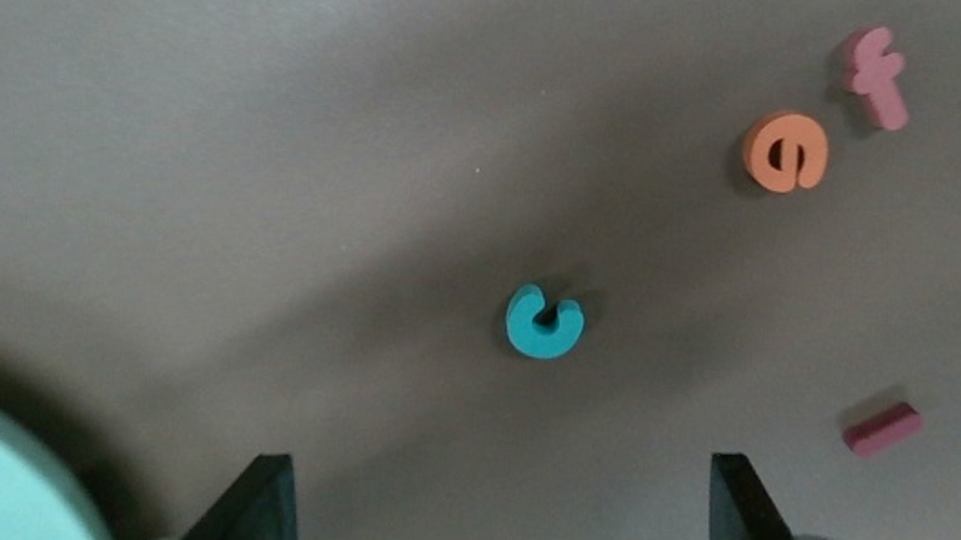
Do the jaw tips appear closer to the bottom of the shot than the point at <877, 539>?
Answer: no
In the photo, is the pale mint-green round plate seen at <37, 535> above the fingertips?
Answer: no
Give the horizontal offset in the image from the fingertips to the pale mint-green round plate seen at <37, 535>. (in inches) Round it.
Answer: 6 in left
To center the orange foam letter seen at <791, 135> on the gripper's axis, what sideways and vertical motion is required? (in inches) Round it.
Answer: 3 in right and 3 in up
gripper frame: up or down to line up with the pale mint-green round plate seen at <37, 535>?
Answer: down
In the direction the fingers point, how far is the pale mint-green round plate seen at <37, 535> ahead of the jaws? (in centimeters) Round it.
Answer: 6 cm
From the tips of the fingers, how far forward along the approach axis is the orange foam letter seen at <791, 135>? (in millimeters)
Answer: 64 mm
